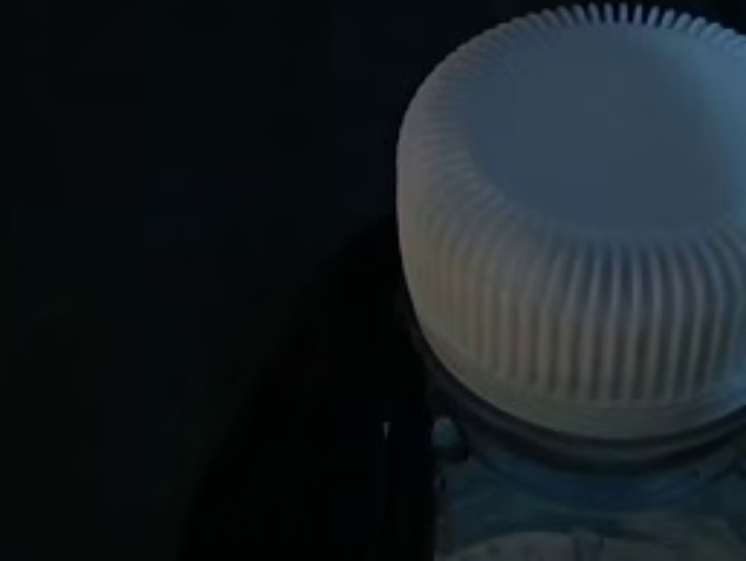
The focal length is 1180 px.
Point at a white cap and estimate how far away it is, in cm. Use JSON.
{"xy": [620, 172], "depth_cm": 7.0}
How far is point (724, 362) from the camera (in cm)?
6.9
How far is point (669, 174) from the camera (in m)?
0.070
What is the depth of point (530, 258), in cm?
6.7
